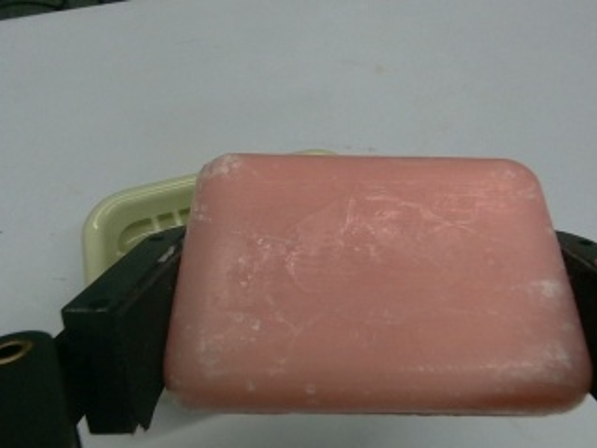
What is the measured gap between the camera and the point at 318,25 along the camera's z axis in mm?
289

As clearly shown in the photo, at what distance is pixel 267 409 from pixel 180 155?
18.8 centimetres

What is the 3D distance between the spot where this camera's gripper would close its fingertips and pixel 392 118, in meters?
0.16

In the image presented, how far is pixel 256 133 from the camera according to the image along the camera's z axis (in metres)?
0.24

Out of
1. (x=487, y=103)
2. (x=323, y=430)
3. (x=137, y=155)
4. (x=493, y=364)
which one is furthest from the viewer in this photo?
(x=487, y=103)

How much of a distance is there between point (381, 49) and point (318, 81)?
5.6cm

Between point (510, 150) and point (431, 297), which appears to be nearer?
point (431, 297)

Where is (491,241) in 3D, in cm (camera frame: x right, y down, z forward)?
(3.6, 0.3, 7.3)

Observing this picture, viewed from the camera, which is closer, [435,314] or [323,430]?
[435,314]

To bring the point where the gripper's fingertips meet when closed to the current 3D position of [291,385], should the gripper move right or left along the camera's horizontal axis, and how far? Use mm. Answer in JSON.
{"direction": "left", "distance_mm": 18}

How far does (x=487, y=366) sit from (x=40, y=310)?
193mm

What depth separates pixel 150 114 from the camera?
0.804 feet

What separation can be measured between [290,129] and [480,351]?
0.20 meters

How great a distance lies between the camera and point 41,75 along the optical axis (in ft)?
0.85

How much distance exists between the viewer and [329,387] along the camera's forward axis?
64mm

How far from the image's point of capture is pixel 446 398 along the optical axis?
0.06 m

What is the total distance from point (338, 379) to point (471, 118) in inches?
9.09

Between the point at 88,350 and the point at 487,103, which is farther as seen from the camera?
the point at 487,103

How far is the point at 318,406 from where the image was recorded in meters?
0.07

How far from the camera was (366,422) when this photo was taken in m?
0.17

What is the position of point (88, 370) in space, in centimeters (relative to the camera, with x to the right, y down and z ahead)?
(-3.3, 2.3, 6.6)

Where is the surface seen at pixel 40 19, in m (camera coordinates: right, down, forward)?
(-0.174, -0.138, 0.283)

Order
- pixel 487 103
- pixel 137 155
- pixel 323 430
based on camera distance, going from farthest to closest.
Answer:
1. pixel 487 103
2. pixel 137 155
3. pixel 323 430

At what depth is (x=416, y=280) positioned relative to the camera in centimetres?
7.0

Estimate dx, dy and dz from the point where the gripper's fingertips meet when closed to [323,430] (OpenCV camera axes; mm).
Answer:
(-6, 77, 53)

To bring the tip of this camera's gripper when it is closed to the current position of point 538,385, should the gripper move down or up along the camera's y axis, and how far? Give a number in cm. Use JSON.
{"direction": "down", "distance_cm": 1.9}
